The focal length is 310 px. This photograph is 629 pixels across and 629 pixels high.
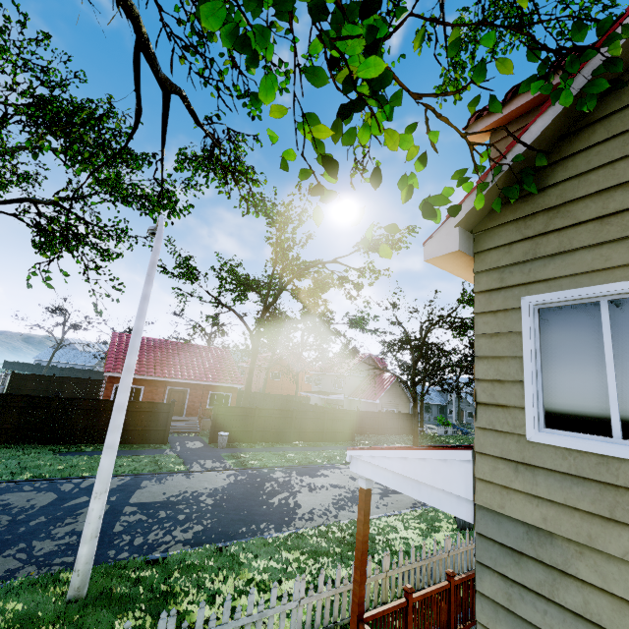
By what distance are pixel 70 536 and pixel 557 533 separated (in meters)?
11.1

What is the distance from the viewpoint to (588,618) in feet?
7.82

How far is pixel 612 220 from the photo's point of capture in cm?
277

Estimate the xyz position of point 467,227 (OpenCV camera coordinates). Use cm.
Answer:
(187, -106, 385)

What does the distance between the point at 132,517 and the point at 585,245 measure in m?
12.8

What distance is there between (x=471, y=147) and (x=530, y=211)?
0.99m

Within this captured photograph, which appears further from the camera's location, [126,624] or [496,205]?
[126,624]

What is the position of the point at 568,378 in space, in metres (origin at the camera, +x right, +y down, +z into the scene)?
(2.29, 0.58, 2.84)

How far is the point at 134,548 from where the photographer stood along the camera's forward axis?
816 centimetres

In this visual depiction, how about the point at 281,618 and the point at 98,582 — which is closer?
the point at 281,618

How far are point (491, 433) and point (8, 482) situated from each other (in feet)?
52.9

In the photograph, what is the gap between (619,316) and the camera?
8.66ft

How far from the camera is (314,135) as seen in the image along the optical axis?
91.8 inches

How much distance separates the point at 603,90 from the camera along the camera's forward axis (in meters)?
2.83

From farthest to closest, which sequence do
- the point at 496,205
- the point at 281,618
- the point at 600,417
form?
the point at 281,618, the point at 496,205, the point at 600,417

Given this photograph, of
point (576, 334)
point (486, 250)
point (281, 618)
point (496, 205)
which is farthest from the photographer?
point (281, 618)

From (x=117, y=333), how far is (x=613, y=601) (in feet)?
105

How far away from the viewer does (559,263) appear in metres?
3.04

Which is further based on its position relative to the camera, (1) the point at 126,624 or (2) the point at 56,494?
(2) the point at 56,494

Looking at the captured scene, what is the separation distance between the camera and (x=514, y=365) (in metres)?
3.18

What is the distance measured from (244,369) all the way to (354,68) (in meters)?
63.2

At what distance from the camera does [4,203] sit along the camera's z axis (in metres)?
23.6

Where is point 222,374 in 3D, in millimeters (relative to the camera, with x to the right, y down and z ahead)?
(-8168, 5372, 27953)
